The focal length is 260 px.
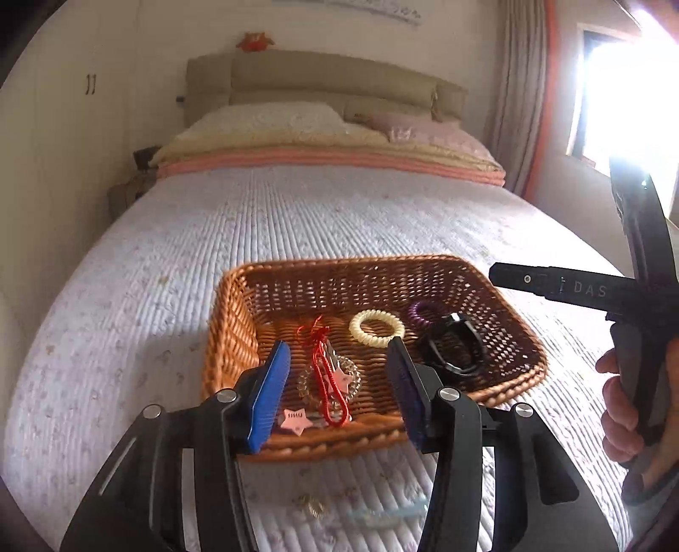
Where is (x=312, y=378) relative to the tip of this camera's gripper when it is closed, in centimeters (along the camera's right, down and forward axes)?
(-2.1, 4.4, 7.2)

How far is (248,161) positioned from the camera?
0.874 meters

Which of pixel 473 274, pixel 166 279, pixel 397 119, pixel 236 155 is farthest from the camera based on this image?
pixel 397 119

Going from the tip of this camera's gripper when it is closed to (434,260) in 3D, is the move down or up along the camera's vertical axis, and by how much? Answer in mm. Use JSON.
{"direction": "up", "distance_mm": 60}

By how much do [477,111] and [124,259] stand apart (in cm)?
243.7

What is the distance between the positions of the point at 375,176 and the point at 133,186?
134.4cm

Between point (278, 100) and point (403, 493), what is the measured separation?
1.649 metres

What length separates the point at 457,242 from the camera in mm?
504

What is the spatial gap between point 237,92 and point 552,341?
66.57 inches

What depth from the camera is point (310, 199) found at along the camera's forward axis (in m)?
0.606

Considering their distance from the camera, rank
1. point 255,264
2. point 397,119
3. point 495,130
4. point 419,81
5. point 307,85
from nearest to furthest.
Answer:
1. point 255,264
2. point 397,119
3. point 307,85
4. point 419,81
5. point 495,130

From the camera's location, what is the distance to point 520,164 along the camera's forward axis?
4.906 feet

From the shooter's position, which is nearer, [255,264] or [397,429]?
[397,429]

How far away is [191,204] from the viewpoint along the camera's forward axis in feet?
1.788

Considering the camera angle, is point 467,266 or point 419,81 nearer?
point 467,266

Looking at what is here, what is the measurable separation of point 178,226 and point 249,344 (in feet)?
1.229

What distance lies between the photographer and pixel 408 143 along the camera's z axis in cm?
101.4

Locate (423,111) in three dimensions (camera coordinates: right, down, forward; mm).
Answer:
(574, -1165, 1448)

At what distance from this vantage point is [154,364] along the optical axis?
0.207 metres

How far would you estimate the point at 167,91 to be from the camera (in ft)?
3.511

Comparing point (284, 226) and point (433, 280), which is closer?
point (433, 280)

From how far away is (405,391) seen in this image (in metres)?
0.082

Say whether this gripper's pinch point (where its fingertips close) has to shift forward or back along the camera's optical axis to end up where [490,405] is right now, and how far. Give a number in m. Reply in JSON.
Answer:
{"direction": "forward", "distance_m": 0.019}

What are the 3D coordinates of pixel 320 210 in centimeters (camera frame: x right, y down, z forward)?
(-4.2, -15.5, 55.7)

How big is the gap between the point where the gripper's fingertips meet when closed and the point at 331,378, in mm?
77

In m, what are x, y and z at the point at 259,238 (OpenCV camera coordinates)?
(-0.137, -0.072, 0.428)

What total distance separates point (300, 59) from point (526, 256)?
1520 mm
